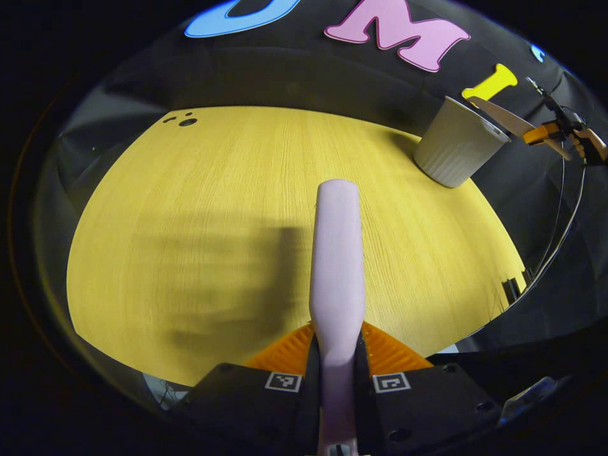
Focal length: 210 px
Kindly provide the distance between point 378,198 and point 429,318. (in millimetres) 255 mm
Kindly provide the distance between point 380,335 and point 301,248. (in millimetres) 174 mm
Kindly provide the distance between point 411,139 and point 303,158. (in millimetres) 492 mm
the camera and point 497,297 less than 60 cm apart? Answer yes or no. Yes
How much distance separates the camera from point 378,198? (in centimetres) 35.6 cm
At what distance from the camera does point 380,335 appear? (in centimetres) 10.2 cm
